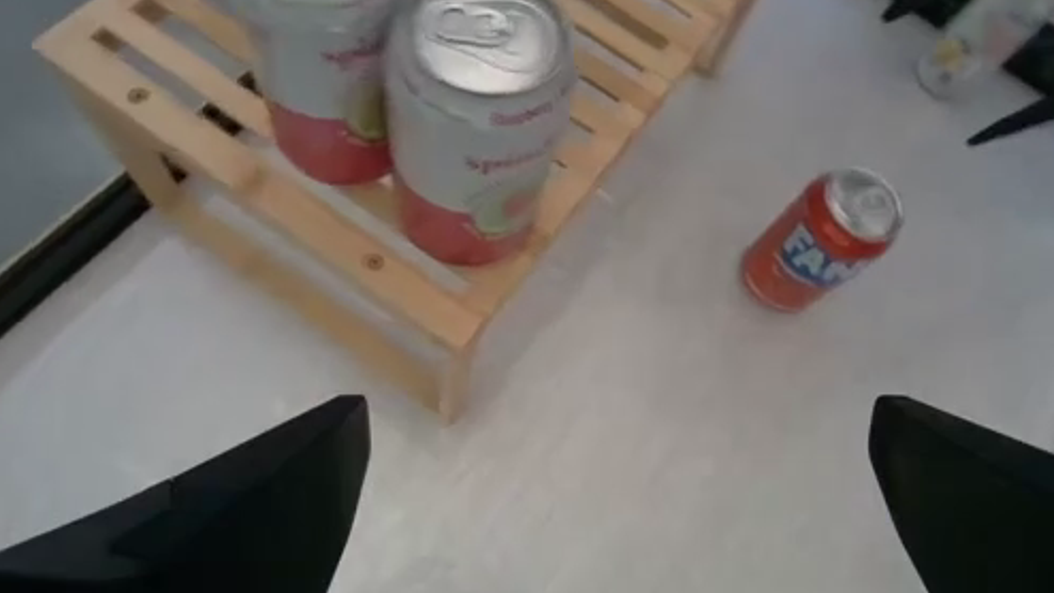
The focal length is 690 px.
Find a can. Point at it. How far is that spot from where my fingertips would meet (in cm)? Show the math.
Where the fingertips would meet: pixel (614, 424), depth ≈ 11.0 cm
Can: pixel (481, 47), depth ≈ 21.3 cm
Forward = object depth - fingertip depth = 21.3 - 11.0 = 10.3 cm
Right of the fingertips ≈ -3.1 cm
Down from the fingertips ≈ -9.8 cm
Distance = √(forward² + right² + down²) = √(10.3² + (-3.1)² + (-9.8)²) = 14.6 cm
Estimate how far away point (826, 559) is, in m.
0.466
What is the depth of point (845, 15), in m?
0.660
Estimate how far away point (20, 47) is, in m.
1.500
